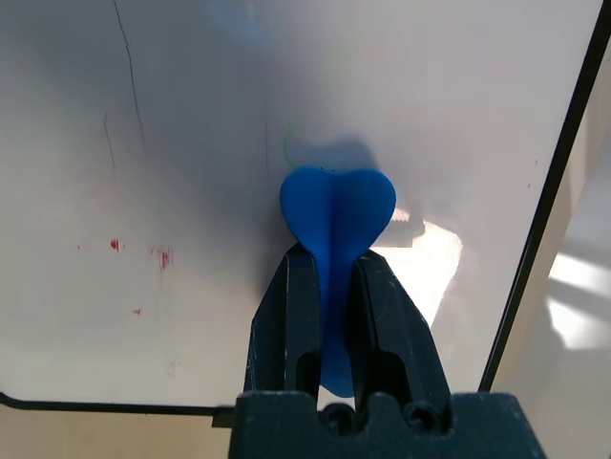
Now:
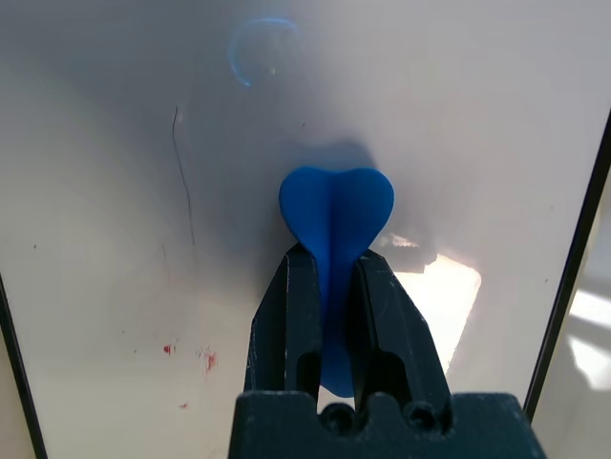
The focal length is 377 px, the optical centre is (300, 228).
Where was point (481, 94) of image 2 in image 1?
out of view
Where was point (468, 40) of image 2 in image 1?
out of view
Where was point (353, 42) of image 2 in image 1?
out of view
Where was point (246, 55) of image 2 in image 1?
out of view
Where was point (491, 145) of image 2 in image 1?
out of view
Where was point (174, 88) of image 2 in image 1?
out of view
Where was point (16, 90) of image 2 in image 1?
out of view
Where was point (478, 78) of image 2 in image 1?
out of view
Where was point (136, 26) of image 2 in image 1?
out of view
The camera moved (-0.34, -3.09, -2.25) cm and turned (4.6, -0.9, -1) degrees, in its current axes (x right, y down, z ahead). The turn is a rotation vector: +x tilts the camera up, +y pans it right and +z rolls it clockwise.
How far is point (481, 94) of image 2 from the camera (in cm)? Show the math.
In image 1: out of view, so can't triangulate
Depth ≈ 12.1 cm
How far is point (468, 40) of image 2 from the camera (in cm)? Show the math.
In image 1: out of view, so can't triangulate
Depth ≈ 11.7 cm
